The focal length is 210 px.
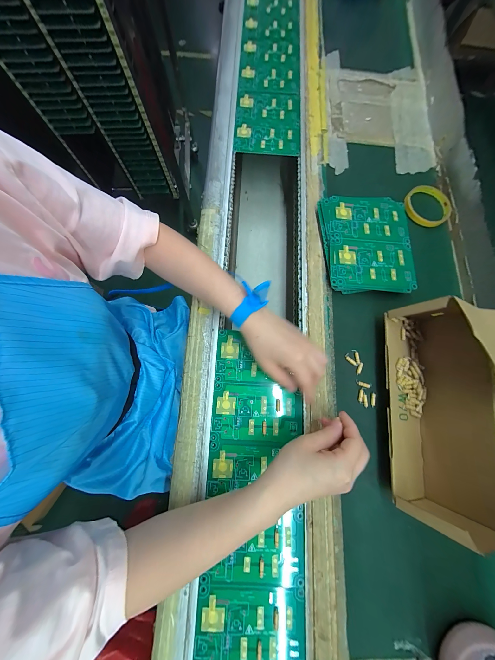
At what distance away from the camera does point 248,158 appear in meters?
0.540

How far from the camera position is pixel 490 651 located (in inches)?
9.10

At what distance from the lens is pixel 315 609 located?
10.39 inches

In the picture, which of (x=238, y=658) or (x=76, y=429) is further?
(x=238, y=658)

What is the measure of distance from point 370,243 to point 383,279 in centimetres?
6.6

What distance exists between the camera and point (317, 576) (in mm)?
270

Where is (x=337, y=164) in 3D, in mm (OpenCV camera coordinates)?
(176, -326, 417)

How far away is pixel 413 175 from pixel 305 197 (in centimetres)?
22.4

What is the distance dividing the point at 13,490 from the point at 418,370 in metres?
0.469

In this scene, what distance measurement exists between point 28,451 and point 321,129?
65.8 cm

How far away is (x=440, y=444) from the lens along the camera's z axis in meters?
0.294

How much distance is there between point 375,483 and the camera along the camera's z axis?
11.95 inches

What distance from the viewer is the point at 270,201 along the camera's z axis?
21.33 inches

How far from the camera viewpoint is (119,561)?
21.9cm

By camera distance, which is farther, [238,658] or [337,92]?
[337,92]

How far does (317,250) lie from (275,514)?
1.234 feet

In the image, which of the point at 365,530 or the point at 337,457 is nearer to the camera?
the point at 337,457

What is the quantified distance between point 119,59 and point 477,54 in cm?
201.9

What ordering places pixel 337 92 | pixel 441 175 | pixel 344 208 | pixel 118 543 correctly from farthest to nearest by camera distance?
1. pixel 337 92
2. pixel 441 175
3. pixel 344 208
4. pixel 118 543

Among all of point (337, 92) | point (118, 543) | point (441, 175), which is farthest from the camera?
point (337, 92)

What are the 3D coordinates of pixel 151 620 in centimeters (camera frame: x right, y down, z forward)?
(-23.8, 72.0, 52.4)

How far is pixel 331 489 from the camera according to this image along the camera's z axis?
0.213m

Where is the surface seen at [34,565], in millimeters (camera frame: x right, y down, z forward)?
(-189, 209, 188)
